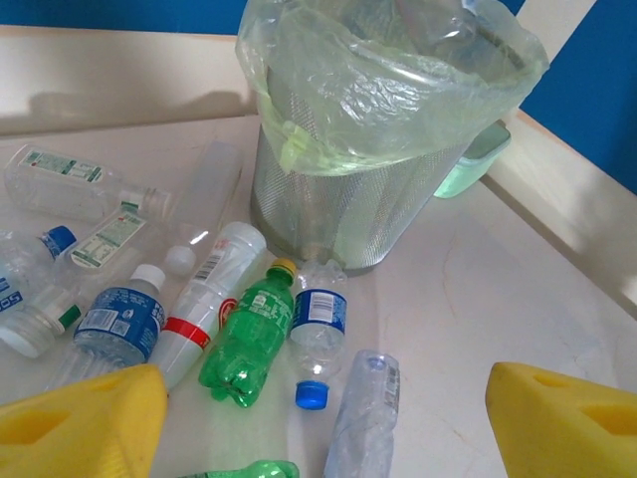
Looking at the white bottle located at 206,301, you'd find the gripper off to the right in this shot.
The photo shows the round blue cap located at 313,392, relative to the white bottle located at 206,301, on the right.
The vertical direction in the image that takes the gripper toward the round blue cap located at 313,392 is down.
camera-frame move from the yellow cap located at 282,263 to the white bottle located at 206,301: 0.066 m left, 0.032 m down and 0.069 m back
